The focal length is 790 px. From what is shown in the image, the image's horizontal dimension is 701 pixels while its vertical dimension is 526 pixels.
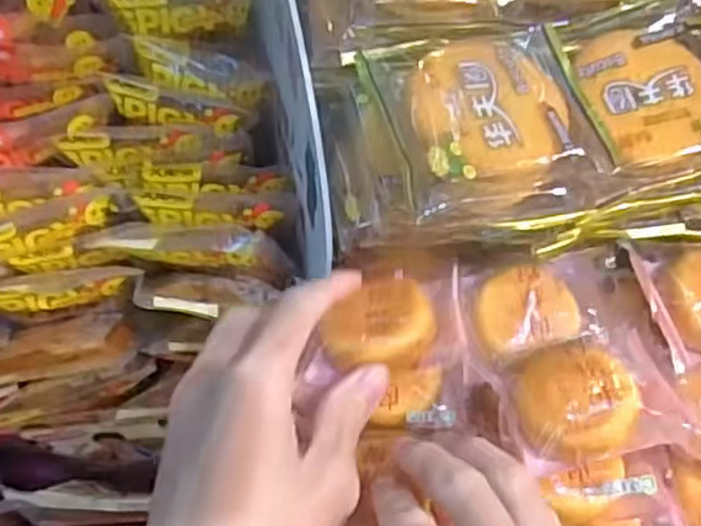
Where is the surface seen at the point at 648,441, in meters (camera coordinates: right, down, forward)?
(0.128, 0.077, 0.335)

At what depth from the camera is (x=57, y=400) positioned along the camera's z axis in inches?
15.87

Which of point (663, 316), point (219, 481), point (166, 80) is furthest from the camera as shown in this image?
point (166, 80)

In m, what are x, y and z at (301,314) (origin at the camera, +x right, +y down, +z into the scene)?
(-0.020, 0.021, 0.327)

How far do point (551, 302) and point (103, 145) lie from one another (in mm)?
264

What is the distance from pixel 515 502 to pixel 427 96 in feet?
0.520

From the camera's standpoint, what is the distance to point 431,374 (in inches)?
15.36

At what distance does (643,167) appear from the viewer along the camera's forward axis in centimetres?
33.4

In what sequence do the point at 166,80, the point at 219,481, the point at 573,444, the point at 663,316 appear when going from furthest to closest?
the point at 166,80 → the point at 663,316 → the point at 573,444 → the point at 219,481

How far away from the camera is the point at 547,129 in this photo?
31.6 cm

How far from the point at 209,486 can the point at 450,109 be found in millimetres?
169

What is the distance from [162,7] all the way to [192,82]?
0.046 m

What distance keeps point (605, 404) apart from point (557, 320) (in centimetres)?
5.7

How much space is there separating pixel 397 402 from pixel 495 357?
0.052m

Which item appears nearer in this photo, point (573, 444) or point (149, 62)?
point (573, 444)

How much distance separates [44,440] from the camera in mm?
405

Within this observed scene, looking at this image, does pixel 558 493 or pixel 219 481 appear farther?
pixel 558 493

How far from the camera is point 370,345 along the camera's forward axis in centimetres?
35.0

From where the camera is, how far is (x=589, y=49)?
349mm

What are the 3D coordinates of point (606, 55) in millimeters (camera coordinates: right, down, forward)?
(112, -91, 347)

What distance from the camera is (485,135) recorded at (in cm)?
31.0

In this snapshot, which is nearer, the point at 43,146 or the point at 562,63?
the point at 562,63

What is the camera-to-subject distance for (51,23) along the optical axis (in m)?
0.484
